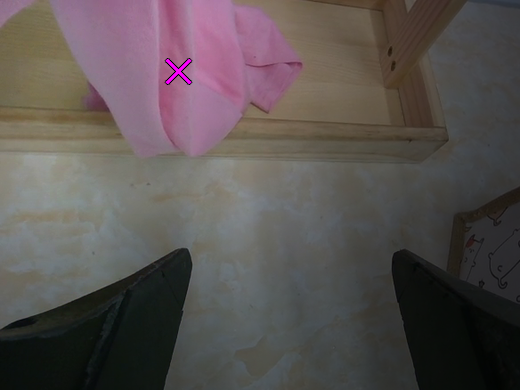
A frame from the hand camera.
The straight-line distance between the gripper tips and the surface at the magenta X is 109 mm.
